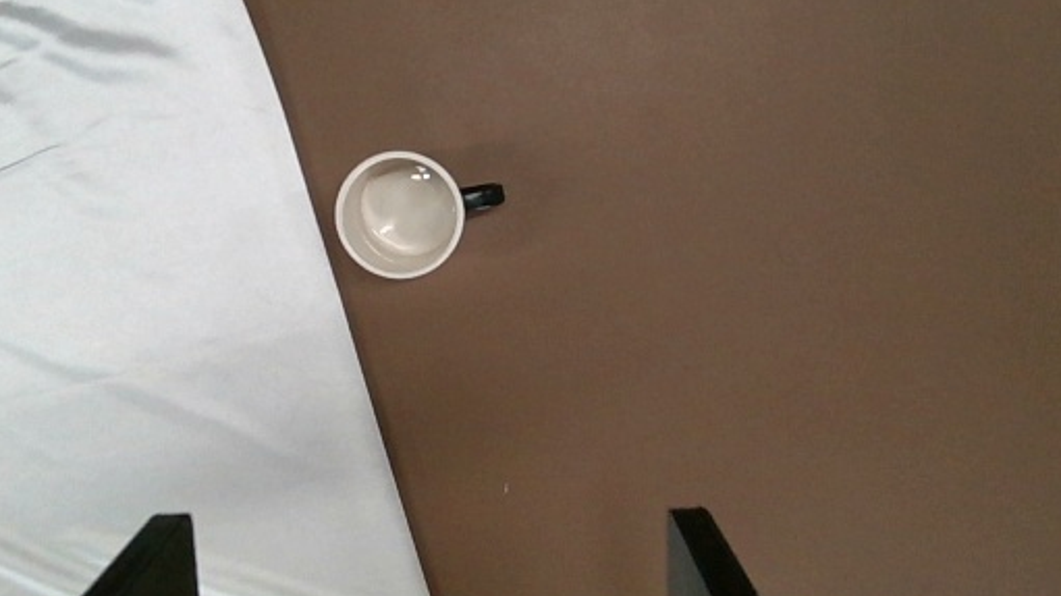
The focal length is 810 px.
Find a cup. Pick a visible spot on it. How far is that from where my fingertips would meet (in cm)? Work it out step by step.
Where the fingertips would meet: pixel (433, 520), depth ≈ 16.4 cm
Cup: pixel (401, 208), depth ≈ 68.0 cm
Forward = object depth - fingertip depth = 68.0 - 16.4 = 51.6 cm
Right of the fingertips ≈ -6.1 cm
Down from the fingertips ≈ -7.6 cm
Straight-line distance = √(forward² + right² + down²) = √(51.6² + (-6.1)² + (-7.6)²) = 52.5 cm
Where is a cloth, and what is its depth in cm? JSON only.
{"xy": [82, 329], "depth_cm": 69.4}
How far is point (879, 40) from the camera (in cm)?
65.9
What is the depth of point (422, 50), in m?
0.667
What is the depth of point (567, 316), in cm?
69.0
